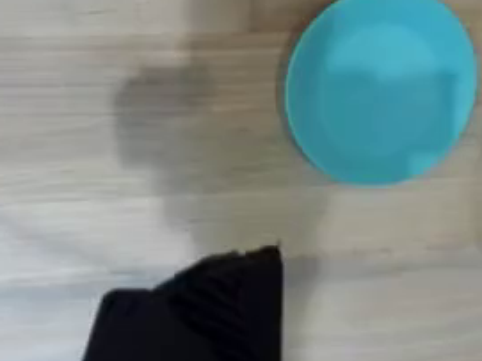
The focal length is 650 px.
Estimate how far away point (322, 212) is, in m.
0.404
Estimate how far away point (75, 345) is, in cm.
40.6
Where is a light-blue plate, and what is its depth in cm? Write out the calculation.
Location: (381, 79)
Opposite edges: (285, 85), (477, 85)
Size in pixels = 477 - 285 = 192 px
Actual size: about 11.5 cm
Distance = focal length * actual size / size in pixels = 650 * 11.5 / 192 = 38.9 cm
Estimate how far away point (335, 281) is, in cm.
42.4
